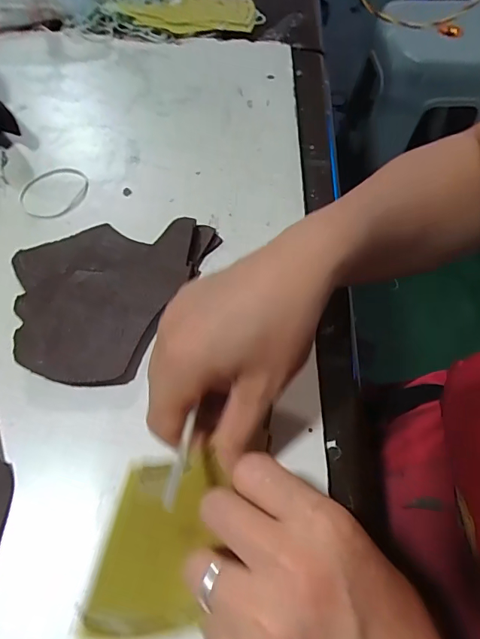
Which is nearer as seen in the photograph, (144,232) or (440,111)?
(144,232)

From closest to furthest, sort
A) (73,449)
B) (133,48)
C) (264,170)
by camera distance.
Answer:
(73,449) < (264,170) < (133,48)

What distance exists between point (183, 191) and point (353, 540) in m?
0.29

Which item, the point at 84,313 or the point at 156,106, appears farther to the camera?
the point at 156,106

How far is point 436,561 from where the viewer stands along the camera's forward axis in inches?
11.29

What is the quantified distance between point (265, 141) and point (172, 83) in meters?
0.13

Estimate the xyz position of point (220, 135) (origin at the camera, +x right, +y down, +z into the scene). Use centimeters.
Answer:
(-1.8, -17.4, 40.7)

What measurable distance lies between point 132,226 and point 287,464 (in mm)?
219

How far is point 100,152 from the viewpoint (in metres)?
0.39

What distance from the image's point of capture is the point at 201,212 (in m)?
0.35

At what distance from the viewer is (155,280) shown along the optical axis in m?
0.32

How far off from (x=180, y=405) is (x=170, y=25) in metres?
0.47

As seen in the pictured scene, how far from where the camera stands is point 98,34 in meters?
0.49

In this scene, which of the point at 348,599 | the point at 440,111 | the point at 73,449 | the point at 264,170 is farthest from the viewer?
the point at 440,111

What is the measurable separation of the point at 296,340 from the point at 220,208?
0.19m

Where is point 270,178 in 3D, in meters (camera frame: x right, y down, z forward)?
(0.027, -0.124, 0.378)

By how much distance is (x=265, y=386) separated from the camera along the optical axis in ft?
0.70

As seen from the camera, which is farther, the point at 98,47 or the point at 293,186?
the point at 98,47

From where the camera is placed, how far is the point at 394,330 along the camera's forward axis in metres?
1.02

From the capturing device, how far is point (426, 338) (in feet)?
3.32

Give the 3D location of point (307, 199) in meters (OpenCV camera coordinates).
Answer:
(0.060, -0.107, 0.381)

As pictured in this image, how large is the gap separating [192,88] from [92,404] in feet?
1.12

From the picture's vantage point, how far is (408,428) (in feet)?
1.23
